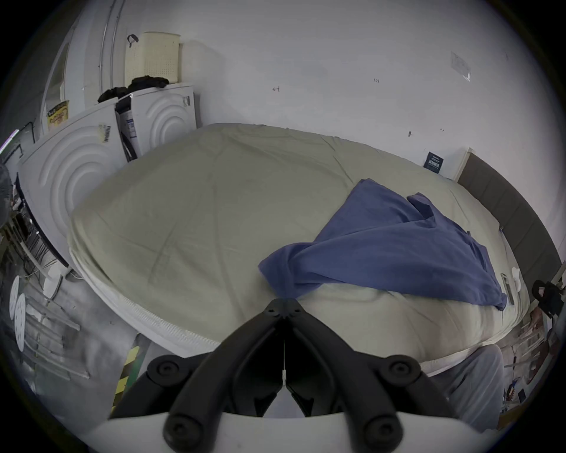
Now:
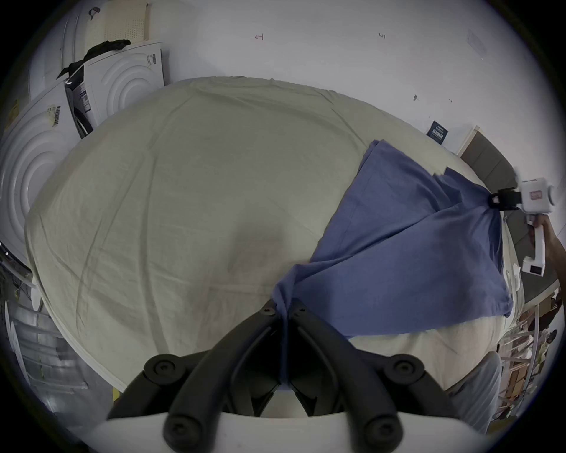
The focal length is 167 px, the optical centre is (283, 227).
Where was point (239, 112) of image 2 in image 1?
[266, 161]
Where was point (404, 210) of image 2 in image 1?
[375, 223]
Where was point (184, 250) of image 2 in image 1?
[242, 238]
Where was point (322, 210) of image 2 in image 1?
[318, 222]
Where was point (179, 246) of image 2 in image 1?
[239, 236]
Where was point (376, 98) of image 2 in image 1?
[375, 139]
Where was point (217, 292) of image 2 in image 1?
[260, 256]
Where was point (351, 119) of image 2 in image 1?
[347, 164]
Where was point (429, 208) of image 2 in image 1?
[399, 222]
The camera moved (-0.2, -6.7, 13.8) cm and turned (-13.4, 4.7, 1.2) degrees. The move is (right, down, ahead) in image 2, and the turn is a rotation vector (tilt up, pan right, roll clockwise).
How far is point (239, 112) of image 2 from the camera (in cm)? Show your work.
Match in image 1: (266, 161)
Lens distortion: too large to triangulate
Depth by eye ≈ 30.7 cm
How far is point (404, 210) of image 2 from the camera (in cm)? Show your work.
Match in image 1: (375, 223)
Lens distortion: too large to triangulate
Depth by eye ≈ 21.0 cm
